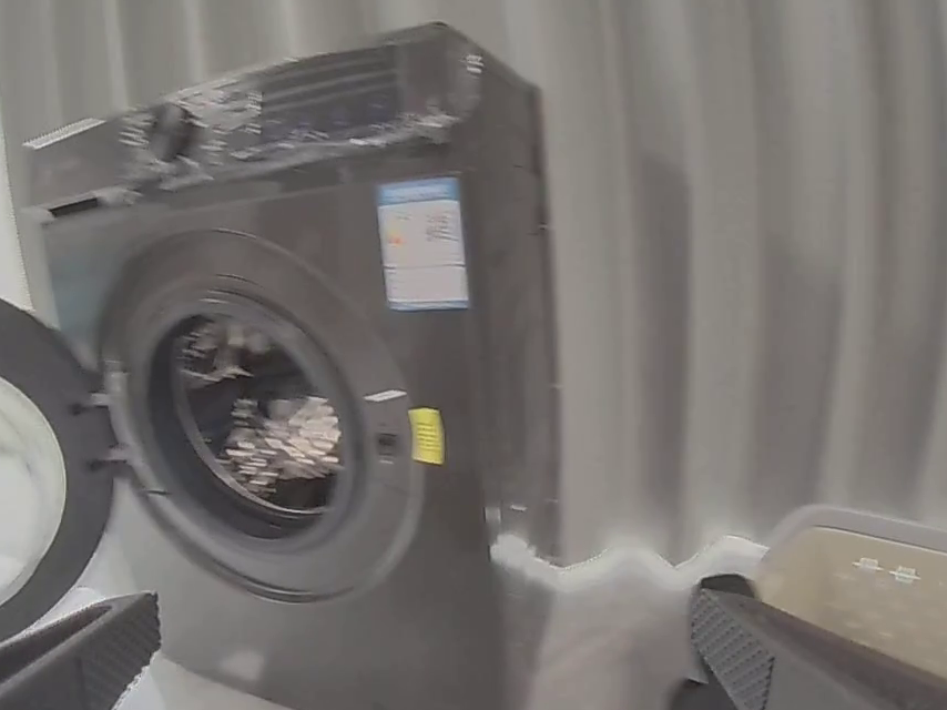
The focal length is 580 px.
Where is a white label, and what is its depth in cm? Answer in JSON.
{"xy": [420, 212], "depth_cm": 47.7}
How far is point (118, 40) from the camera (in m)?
1.001
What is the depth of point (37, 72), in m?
1.085
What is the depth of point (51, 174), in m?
0.626
